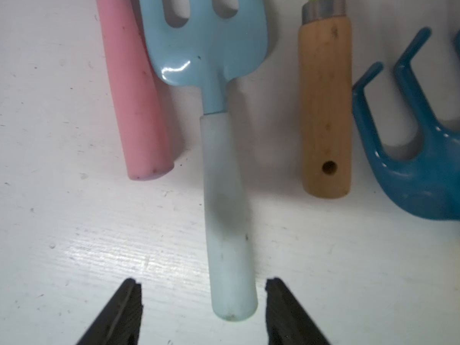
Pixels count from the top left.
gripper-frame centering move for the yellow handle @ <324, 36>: right: 56 mm, up: 77 mm
